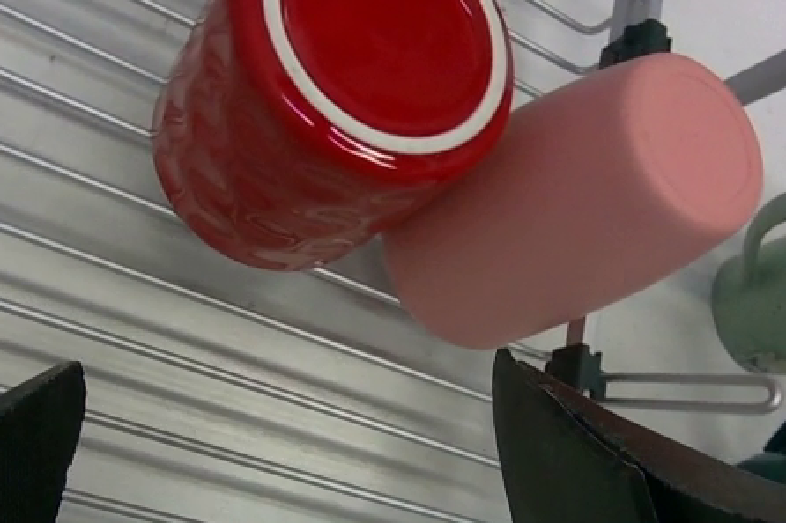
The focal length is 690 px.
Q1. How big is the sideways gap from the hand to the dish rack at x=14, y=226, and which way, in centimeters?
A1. left 10.4 cm

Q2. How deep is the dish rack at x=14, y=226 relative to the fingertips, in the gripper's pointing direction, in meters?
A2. 0.107 m

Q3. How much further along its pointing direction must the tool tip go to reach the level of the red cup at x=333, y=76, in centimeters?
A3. 6.5 cm

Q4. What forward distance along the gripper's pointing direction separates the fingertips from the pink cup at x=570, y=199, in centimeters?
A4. 6.2 cm

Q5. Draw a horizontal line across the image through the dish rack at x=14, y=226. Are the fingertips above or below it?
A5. below

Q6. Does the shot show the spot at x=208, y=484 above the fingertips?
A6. nope

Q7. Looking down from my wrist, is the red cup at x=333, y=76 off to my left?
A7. nope

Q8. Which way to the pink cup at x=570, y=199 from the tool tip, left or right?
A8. right

